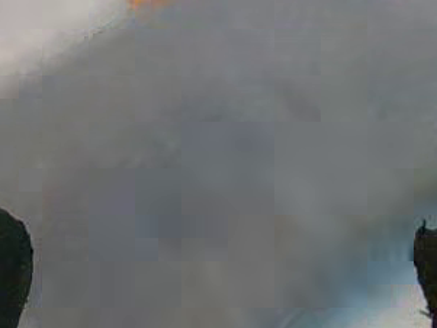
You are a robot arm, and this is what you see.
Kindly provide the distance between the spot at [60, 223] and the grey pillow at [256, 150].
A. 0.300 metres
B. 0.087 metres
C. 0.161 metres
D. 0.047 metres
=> B.
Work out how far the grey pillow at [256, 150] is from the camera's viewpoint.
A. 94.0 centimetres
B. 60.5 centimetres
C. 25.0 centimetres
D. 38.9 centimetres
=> C.
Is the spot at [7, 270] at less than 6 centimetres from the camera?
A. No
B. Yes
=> A.
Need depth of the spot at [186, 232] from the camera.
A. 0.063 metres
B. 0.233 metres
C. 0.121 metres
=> B.
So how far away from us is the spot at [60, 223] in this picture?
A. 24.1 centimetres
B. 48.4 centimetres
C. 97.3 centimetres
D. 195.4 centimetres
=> A.
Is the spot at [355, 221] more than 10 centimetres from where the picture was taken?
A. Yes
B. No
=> A.
